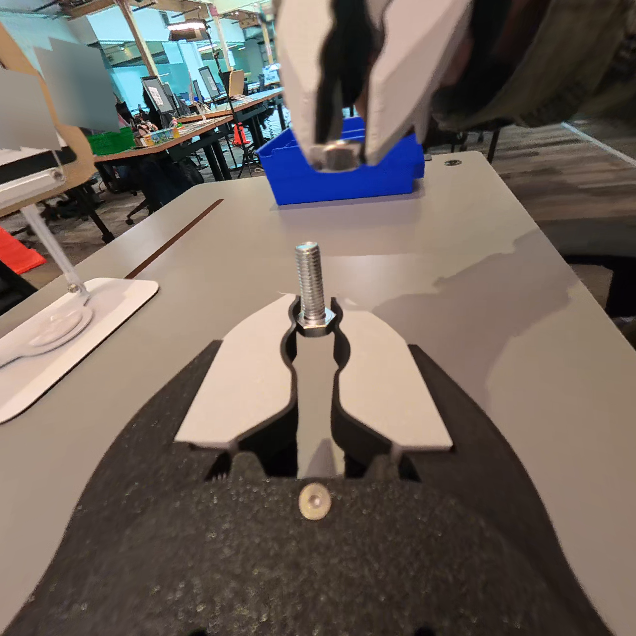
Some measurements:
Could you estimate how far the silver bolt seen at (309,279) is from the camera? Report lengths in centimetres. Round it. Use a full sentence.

From the lens, the silver bolt seen at (309,279) is about 10cm away.

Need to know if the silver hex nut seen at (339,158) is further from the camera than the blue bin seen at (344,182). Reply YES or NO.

NO.

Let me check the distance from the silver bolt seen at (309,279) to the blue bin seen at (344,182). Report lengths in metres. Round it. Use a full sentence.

A string stretched from the silver bolt seen at (309,279) to the blue bin seen at (344,182) would measure 0.46m.

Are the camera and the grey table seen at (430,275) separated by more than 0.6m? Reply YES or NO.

NO.

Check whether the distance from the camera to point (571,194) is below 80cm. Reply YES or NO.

NO.

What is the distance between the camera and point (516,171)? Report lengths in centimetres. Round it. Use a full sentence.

Point (516,171) appears at a camera distance of 232cm.

